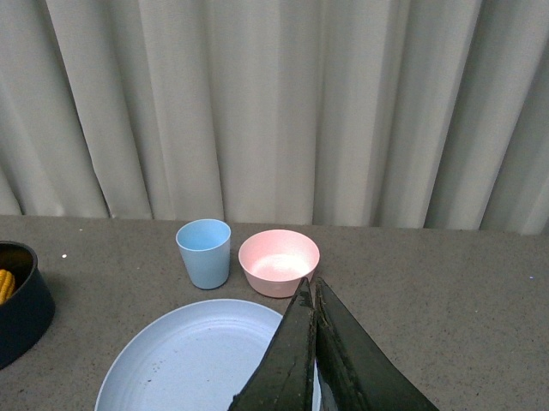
sensor-to-spot at pixel (70, 33) distance: 48 cm
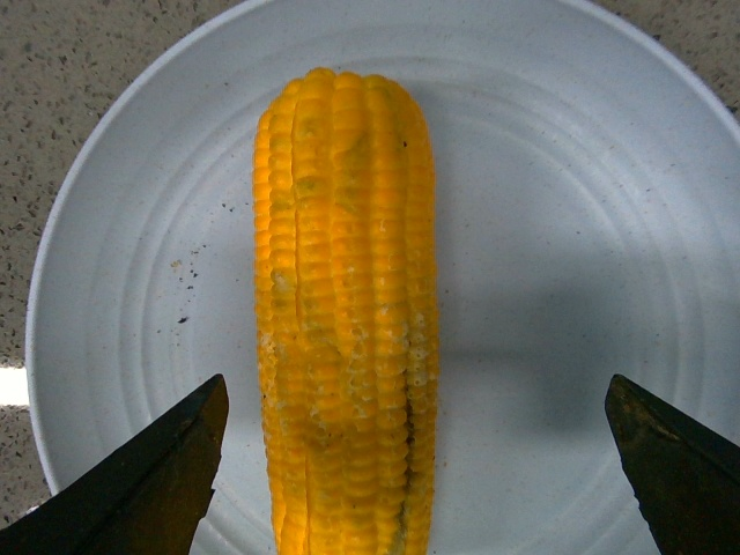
sensor-to-spot at pixel (290, 170) distance: 11 cm
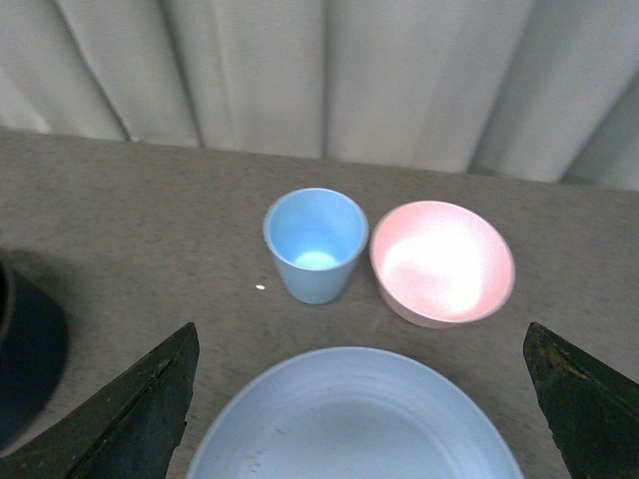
sensor-to-spot at pixel (359, 23) distance: 34 cm
